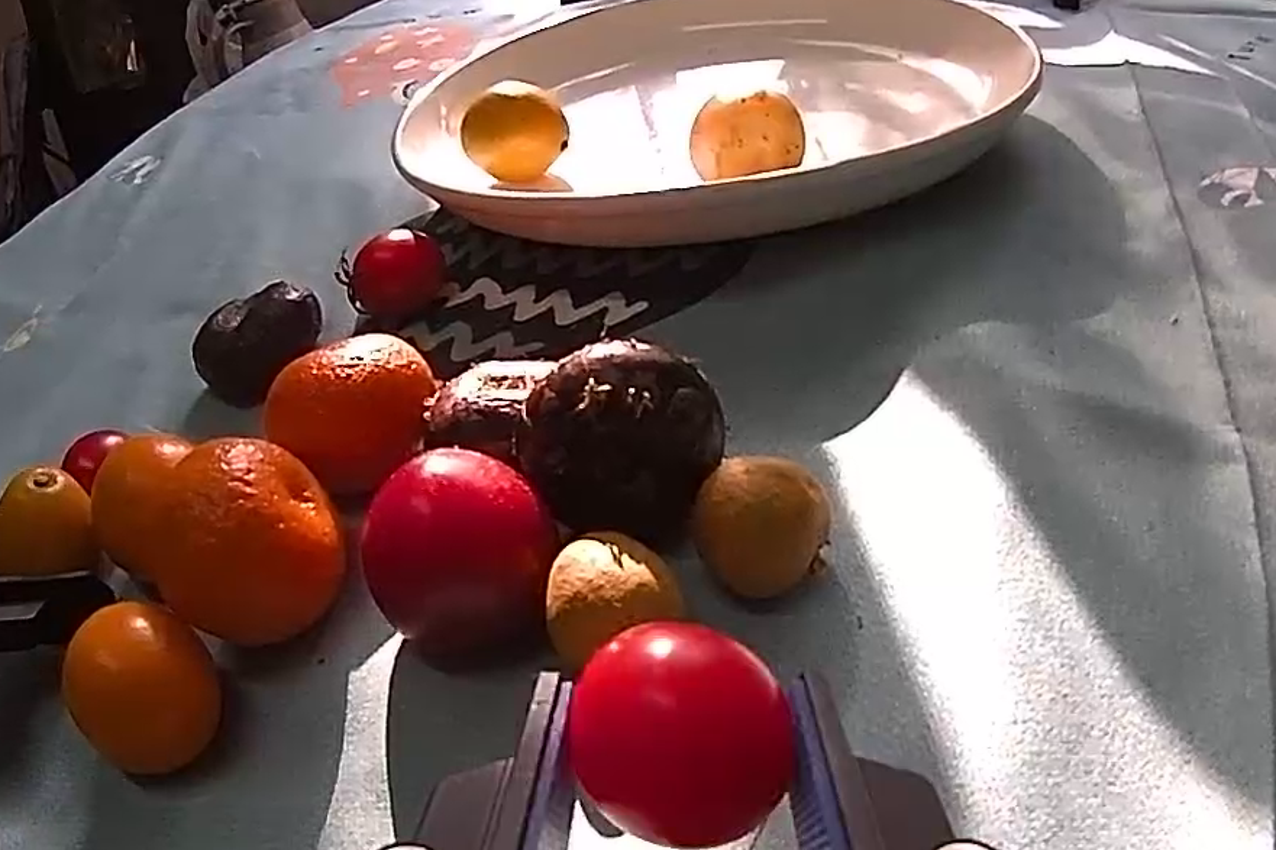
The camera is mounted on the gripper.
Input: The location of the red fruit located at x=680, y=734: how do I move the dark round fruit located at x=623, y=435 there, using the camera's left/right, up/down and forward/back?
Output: 1.2 centimeters to the right, 3.9 centimeters down, 6.7 centimeters back
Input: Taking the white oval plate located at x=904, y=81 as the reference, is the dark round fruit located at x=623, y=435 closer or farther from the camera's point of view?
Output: closer
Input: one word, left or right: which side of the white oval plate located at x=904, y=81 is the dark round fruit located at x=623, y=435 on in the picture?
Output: left
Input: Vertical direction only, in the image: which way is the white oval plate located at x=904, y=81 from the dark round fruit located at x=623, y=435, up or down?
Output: up
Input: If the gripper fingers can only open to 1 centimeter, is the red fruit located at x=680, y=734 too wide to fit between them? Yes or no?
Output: yes
